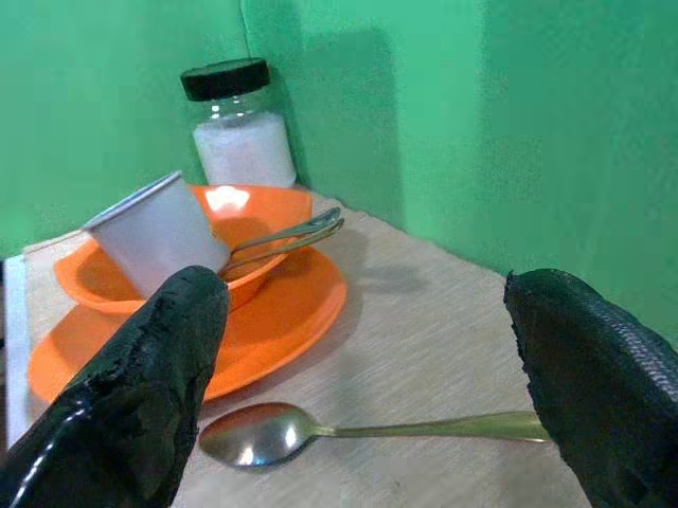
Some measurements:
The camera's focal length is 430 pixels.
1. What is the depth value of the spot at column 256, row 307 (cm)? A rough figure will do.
33 cm
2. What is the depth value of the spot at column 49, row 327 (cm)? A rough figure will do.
36 cm
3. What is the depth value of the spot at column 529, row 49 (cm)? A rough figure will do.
24 cm
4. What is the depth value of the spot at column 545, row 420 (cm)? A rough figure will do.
8 cm
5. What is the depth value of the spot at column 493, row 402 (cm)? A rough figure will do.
24 cm
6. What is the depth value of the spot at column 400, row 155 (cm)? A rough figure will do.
36 cm
